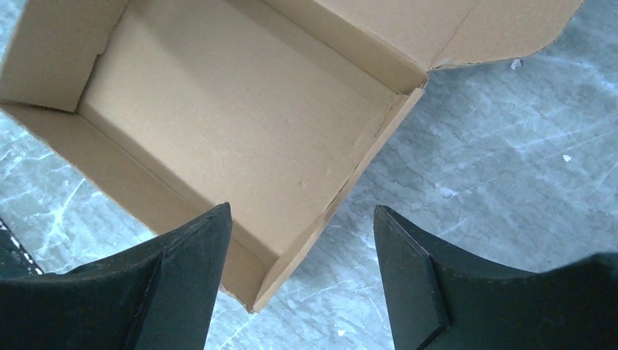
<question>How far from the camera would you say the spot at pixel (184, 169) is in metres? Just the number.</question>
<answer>0.279</answer>
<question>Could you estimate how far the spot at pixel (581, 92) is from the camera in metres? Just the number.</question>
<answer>0.219</answer>
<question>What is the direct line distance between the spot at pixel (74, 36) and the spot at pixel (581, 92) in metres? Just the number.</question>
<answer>0.386</answer>
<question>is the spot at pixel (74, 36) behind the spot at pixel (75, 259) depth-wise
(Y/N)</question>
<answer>N.</answer>
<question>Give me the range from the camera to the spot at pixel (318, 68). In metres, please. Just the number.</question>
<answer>0.249</answer>
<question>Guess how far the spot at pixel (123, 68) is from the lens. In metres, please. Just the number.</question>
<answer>0.280</answer>
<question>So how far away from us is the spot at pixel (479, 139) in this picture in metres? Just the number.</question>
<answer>0.234</answer>
